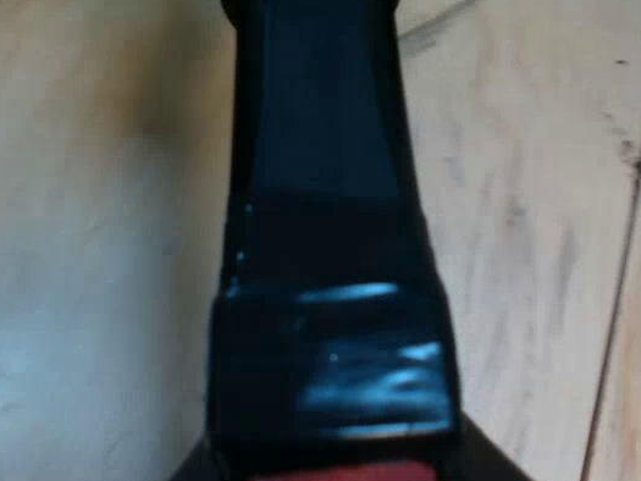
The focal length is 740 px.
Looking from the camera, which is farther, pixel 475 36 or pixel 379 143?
pixel 475 36

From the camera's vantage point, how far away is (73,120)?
10.23 inches

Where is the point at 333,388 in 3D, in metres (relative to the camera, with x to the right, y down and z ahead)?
(0.001, 0.016, 0.077)

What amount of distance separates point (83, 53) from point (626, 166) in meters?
0.204

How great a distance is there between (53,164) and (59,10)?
6.3 cm

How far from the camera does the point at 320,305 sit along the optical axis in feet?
0.266

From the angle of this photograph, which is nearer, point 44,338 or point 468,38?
point 44,338

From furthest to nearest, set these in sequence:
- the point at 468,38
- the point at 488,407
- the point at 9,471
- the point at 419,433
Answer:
the point at 468,38, the point at 488,407, the point at 9,471, the point at 419,433

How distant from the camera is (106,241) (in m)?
0.245

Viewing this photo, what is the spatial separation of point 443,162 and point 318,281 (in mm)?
199

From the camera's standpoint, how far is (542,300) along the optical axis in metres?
0.258

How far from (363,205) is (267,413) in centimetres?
2.8

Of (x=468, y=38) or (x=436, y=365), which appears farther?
(x=468, y=38)

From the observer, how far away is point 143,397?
0.745ft

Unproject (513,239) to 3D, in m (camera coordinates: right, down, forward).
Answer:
(0.069, 0.000, 0.265)

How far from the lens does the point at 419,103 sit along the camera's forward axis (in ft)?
0.925

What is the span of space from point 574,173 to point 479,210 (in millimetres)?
41

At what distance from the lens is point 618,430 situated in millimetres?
245

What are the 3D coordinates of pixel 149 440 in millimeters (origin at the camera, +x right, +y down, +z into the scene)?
(-52, 61, 223)

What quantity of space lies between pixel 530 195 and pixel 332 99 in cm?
19.1

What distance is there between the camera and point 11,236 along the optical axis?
241mm

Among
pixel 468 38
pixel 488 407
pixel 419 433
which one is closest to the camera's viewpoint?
pixel 419 433

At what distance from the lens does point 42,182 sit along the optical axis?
0.249m
